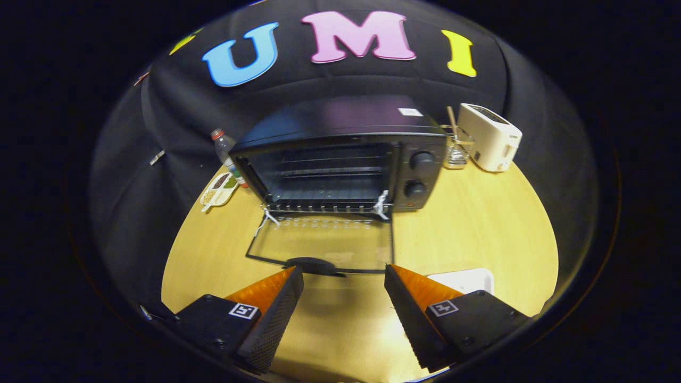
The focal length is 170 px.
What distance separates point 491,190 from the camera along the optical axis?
31.9 cm

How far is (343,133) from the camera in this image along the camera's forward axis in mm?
191

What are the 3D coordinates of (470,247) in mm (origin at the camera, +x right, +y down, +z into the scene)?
(234, 116, 243)

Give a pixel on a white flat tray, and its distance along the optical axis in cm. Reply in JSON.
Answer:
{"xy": [467, 279], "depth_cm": 18.8}

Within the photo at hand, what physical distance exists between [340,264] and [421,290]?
7.69 inches

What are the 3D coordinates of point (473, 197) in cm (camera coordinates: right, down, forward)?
(29.8, 0.8, 31.8)

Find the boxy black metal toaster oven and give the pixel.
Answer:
(341,153)

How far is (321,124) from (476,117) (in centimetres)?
38.8

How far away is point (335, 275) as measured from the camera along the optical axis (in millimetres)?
252

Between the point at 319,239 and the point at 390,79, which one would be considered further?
the point at 390,79

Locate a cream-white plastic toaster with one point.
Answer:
[492,138]

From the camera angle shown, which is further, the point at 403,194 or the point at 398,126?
the point at 403,194

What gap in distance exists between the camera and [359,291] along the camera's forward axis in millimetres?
227

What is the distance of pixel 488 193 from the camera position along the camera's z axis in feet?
1.037

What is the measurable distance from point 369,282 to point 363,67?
2.300 ft

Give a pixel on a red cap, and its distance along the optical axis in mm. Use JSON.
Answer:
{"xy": [218, 133], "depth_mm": 293}

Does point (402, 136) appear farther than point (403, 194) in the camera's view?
No

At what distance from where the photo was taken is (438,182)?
36.5 cm

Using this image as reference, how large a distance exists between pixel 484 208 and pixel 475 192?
0.054m

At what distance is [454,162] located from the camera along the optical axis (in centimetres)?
37.7

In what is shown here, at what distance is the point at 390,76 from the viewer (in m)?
0.460
